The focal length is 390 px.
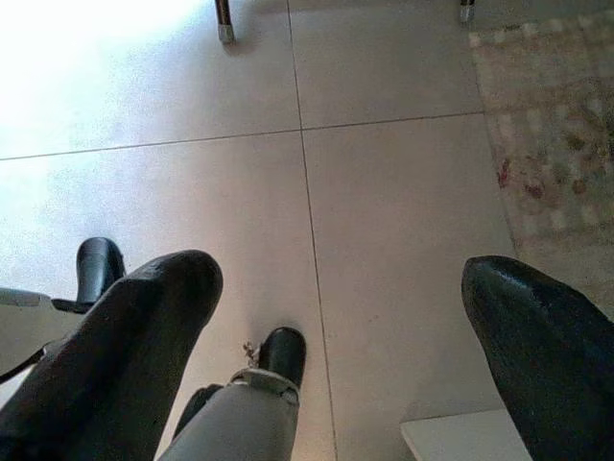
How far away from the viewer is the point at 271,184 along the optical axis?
0.647m

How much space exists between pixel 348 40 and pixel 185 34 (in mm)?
283

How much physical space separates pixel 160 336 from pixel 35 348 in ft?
1.291

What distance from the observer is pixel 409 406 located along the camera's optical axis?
63.8 centimetres

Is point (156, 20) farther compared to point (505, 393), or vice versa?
point (156, 20)

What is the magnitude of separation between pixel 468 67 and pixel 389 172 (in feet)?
0.781

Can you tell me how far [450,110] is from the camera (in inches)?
26.45

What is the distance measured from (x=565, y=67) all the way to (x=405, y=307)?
51.7 centimetres

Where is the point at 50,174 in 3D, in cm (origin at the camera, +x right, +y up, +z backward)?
(-43.3, 8.9, -64.2)

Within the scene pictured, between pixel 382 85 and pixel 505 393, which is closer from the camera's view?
pixel 505 393

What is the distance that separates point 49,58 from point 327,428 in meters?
0.783

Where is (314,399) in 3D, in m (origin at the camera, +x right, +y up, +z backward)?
(0.010, -0.281, -0.629)

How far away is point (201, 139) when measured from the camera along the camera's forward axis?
65.0 centimetres

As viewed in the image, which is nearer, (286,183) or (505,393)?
(505,393)

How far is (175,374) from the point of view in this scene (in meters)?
0.079

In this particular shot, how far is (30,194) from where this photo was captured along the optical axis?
2.097 feet

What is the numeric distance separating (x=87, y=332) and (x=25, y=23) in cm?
83.3

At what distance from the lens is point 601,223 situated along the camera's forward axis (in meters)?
0.671

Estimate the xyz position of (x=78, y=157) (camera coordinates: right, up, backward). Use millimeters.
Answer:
(-388, 117, -645)

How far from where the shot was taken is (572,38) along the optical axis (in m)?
0.689

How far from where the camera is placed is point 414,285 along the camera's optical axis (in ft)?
2.125
